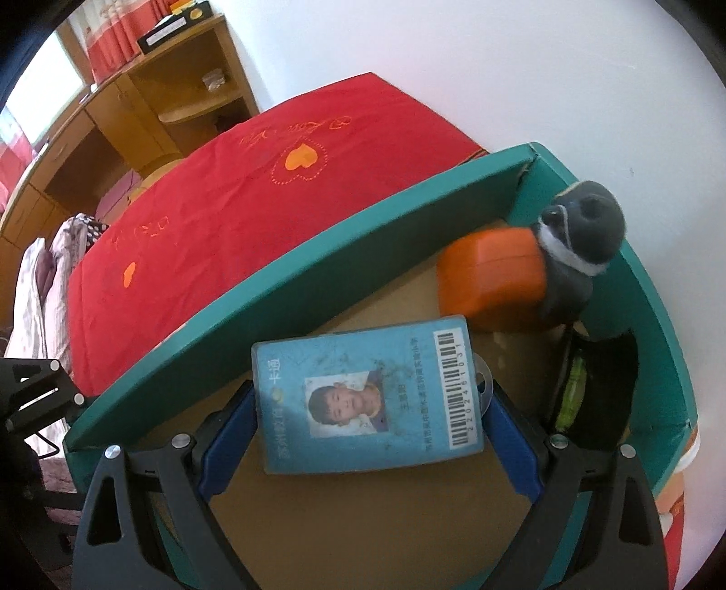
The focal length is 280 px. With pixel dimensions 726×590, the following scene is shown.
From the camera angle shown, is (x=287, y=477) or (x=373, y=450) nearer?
(x=373, y=450)

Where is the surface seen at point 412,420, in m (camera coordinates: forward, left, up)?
(0.094, -0.016, -0.042)

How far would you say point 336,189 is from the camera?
16.3cm

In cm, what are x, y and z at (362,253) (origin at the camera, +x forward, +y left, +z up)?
(10.2, 0.2, 1.9)

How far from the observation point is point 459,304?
4.25 inches

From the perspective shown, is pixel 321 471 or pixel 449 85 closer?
pixel 321 471

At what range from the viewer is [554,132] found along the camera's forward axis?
11.1 cm

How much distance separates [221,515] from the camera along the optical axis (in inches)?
4.21

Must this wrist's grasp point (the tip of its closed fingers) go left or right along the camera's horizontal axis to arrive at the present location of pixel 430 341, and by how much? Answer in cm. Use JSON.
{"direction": "right", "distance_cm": 2.2}

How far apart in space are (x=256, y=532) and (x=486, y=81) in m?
0.303

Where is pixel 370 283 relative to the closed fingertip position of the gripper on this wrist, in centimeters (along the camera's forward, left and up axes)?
(0.1, 0.0, 4.6)

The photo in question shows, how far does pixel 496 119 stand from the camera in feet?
0.468

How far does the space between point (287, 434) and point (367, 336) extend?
4.9 centimetres

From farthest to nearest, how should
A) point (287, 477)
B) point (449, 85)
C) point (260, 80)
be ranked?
point (260, 80), point (449, 85), point (287, 477)

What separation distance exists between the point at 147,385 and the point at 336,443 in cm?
8.3

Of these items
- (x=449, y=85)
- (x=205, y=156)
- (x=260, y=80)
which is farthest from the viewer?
(x=260, y=80)

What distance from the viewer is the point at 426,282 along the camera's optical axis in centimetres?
14.0

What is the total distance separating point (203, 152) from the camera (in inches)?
7.53

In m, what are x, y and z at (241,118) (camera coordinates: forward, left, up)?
(0.954, 0.576, 0.843)

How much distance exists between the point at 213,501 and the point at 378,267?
15.8 centimetres

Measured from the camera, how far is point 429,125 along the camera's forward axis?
17.9cm

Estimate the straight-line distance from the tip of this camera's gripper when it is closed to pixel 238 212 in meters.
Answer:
0.136

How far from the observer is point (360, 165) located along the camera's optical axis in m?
0.168

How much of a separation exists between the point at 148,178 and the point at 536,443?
2060 mm

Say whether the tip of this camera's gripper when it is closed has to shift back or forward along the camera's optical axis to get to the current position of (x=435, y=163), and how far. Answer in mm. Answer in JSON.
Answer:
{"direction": "forward", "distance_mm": 36}
